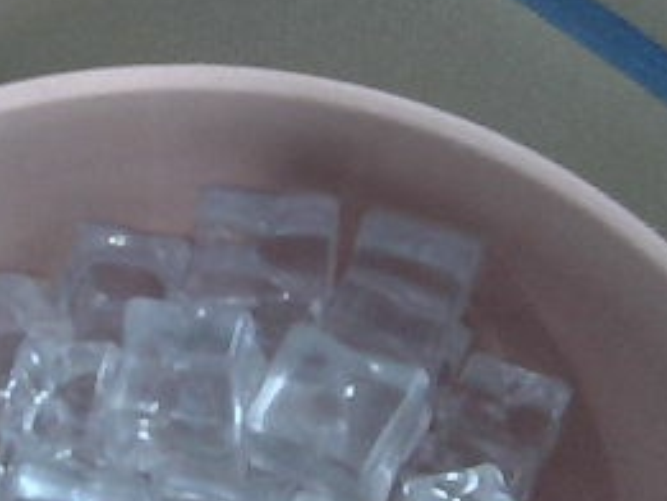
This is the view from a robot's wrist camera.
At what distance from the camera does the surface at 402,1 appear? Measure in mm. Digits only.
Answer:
265
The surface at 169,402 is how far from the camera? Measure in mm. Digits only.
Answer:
192
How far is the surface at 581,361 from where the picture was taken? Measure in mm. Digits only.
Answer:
207
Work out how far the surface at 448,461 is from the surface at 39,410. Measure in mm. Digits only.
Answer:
72
